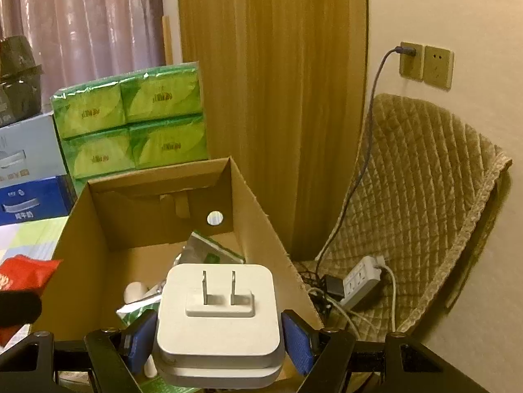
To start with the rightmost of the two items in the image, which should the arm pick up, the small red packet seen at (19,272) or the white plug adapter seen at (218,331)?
the white plug adapter
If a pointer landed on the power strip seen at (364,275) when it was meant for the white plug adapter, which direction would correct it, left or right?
left
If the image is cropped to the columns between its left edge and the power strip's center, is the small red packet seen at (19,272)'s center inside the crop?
yes
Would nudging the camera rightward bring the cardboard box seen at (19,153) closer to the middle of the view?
no
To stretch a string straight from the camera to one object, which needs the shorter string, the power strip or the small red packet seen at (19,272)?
the small red packet
